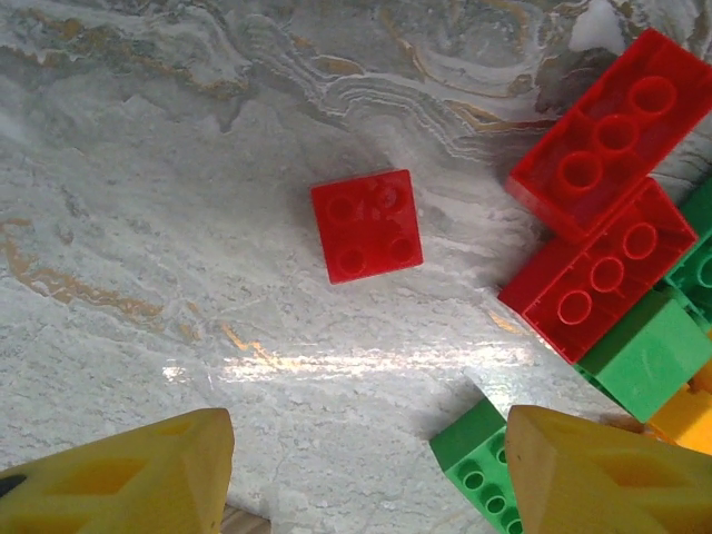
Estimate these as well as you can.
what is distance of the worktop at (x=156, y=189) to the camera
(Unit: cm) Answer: About 14.4 cm.
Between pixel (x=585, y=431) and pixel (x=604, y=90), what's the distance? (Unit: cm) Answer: About 11.6 cm.
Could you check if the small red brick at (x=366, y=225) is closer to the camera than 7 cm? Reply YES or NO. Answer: NO.
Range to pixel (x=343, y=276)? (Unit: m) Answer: About 0.141 m.
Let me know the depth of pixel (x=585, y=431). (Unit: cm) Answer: About 7.5 cm.
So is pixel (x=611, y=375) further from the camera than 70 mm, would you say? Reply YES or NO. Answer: YES.
